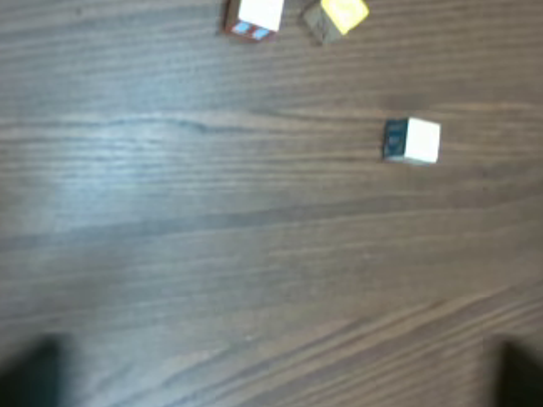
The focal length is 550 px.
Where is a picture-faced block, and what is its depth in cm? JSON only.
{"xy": [256, 9], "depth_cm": 36.2}
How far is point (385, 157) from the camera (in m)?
0.430
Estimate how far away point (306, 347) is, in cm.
40.1
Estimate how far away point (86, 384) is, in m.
0.340
